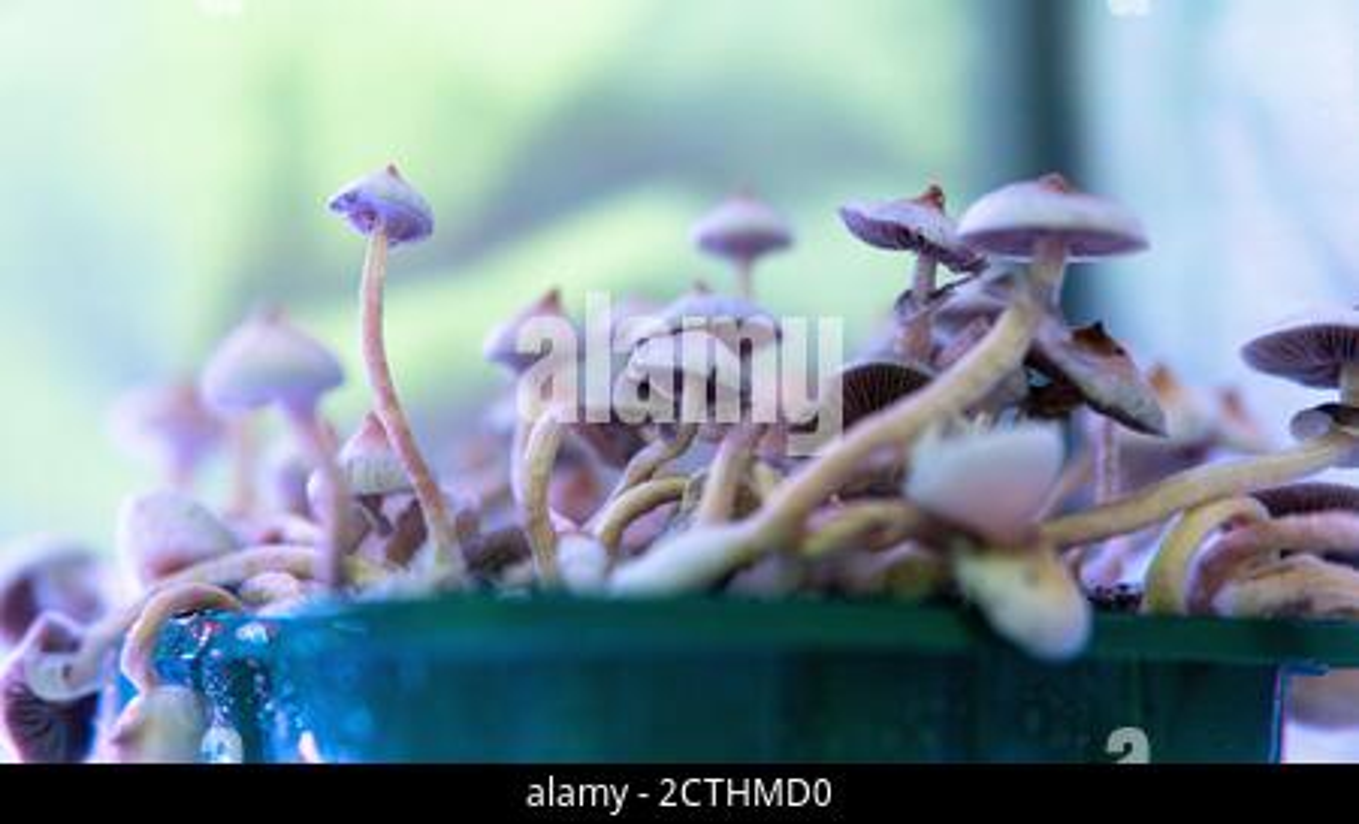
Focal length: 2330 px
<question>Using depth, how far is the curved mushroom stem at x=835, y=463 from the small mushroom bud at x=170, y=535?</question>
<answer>13.0 cm</answer>
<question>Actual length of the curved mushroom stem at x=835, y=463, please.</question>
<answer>7.0 cm</answer>
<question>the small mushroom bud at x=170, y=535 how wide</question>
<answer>1.9 cm</answer>
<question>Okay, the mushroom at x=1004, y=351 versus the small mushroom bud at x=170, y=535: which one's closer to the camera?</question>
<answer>The mushroom</answer>
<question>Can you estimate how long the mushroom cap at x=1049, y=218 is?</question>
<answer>2.6 cm</answer>
